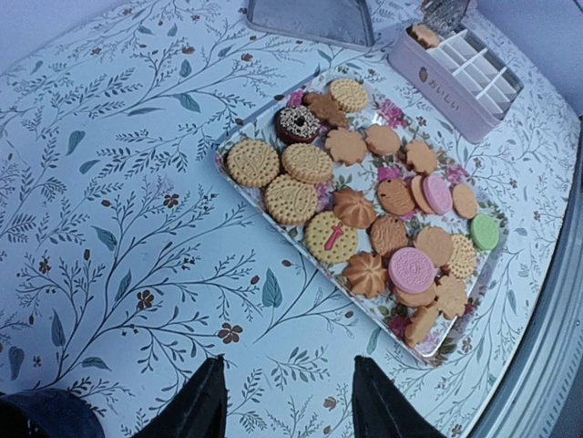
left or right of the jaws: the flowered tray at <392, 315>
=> right
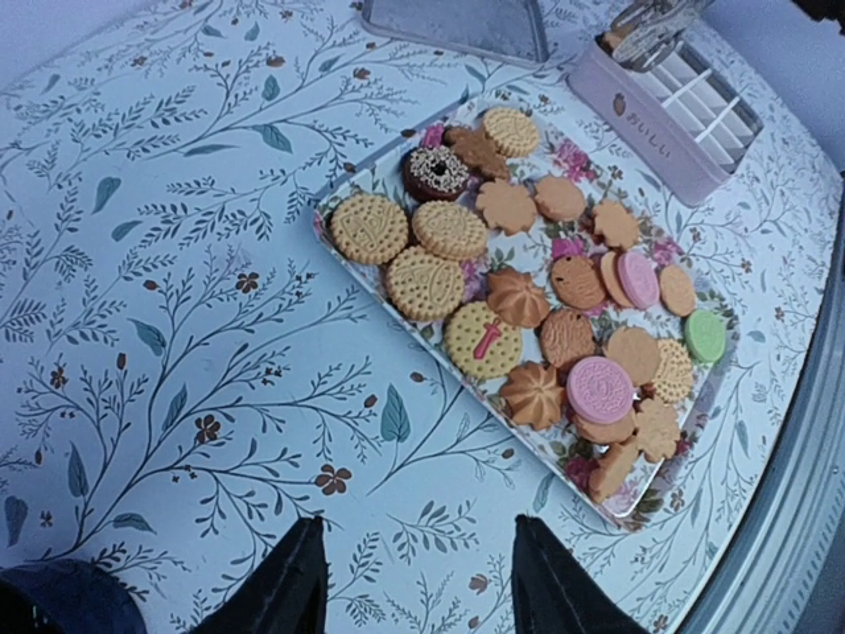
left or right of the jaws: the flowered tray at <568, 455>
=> right
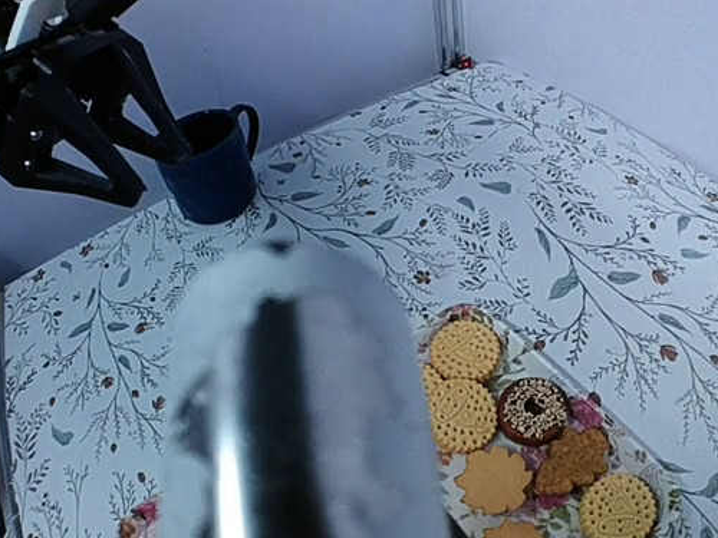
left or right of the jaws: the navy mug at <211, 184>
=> left
